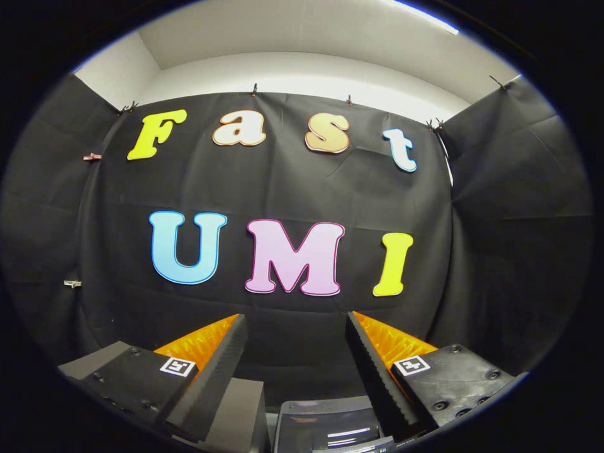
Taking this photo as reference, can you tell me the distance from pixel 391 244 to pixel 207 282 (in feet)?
1.548

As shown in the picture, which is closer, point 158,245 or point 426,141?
point 158,245

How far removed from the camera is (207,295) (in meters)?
0.425

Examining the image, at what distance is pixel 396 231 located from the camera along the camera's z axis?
50.3 cm

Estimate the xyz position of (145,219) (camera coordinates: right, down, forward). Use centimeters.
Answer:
(-43.0, -2.5, 43.1)

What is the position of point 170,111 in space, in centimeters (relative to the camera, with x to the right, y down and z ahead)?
(-45.7, -46.3, 47.2)

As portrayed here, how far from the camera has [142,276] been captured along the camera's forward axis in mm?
408

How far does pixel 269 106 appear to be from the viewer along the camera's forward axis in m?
0.520

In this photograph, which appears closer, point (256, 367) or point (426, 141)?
point (256, 367)

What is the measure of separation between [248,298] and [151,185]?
445 mm

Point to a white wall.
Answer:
[306, 75]

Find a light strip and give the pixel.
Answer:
[425, 16]

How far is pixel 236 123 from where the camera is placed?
1.630ft

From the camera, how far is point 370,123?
1.808 ft

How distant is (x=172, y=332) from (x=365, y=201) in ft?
2.204

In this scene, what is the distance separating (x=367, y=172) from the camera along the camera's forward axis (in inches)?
20.37

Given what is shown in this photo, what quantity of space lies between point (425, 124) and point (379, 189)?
1.503 feet

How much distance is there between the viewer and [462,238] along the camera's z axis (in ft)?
1.633
